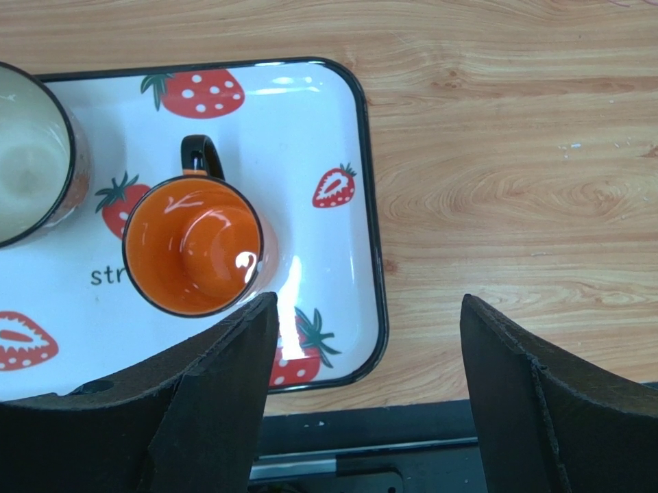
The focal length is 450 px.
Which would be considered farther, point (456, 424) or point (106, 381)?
point (456, 424)

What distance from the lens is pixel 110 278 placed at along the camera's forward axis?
375 mm

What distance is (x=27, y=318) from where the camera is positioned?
374 millimetres

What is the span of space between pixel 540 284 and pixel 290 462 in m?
0.256

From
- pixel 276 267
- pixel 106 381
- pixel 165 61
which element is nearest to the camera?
pixel 106 381

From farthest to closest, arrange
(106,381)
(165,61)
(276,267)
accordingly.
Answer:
(165,61)
(276,267)
(106,381)

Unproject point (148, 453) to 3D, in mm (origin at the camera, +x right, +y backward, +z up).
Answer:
(-26, -66, -30)

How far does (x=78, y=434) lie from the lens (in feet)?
0.167

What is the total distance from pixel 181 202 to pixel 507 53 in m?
0.301

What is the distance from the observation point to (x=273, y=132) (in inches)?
14.83

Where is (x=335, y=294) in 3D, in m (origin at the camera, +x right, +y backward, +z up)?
(0.006, -0.366, -0.039)

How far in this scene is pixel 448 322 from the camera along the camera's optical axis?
36.7 cm

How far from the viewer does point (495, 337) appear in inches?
4.09

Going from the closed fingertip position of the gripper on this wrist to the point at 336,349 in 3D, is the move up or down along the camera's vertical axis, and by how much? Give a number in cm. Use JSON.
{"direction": "down", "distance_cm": 6.3}

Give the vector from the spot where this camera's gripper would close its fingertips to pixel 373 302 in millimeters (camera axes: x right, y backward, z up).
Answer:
(23, -213, -25)

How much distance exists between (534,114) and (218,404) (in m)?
0.379

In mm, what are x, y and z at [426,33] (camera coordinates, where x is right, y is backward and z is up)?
(86, -383, 186)

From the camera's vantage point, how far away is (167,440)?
0.071 meters

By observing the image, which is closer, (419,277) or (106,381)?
(106,381)

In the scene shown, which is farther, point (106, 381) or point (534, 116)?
point (534, 116)

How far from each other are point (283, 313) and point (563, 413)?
31.0 centimetres

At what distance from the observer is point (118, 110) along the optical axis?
15.04 inches

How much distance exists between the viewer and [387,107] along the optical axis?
380 mm

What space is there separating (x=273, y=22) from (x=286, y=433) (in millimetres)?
349

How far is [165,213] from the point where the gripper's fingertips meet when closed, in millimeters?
215

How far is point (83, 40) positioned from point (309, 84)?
0.192 metres

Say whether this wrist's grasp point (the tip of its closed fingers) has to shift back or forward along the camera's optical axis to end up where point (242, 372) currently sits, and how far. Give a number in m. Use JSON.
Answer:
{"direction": "back", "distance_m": 0.038}
